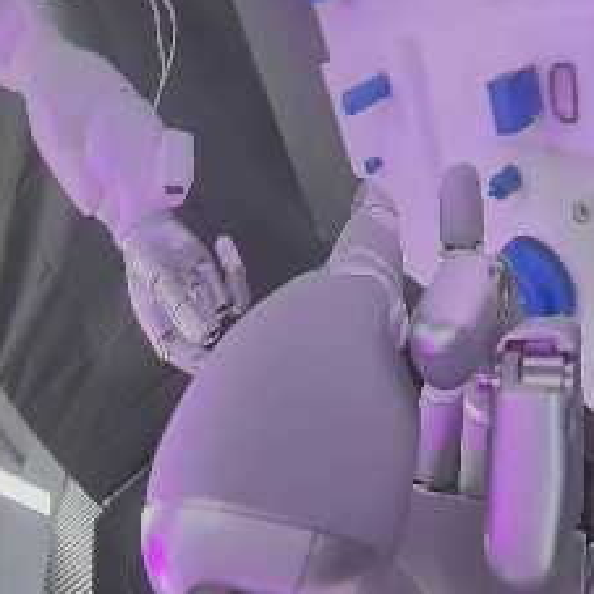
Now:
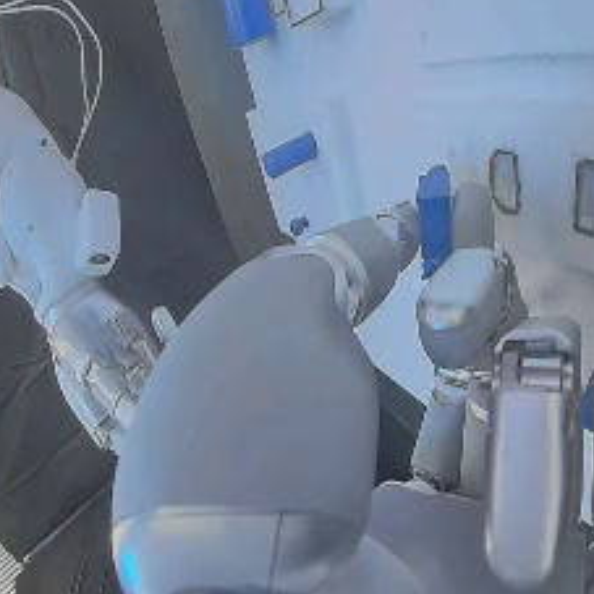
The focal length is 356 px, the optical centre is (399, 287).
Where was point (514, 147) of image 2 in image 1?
[570, 59]
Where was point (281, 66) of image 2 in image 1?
[354, 14]
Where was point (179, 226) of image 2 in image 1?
[253, 186]
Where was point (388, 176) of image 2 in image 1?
[458, 103]
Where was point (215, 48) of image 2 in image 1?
[288, 7]
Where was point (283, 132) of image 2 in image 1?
[358, 74]
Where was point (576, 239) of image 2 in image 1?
out of view
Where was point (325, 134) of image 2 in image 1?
[398, 71]
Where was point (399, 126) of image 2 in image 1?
[467, 55]
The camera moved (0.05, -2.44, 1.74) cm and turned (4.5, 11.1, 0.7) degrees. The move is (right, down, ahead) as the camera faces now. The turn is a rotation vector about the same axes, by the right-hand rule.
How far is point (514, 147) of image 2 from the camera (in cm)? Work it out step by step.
Same point in image 1: (570, 59)
Lens distortion: too large to triangulate
Depth: about 13.3 cm
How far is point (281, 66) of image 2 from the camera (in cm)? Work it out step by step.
Same point in image 1: (354, 14)
Lens distortion: too large to triangulate
Depth: about 25.0 cm
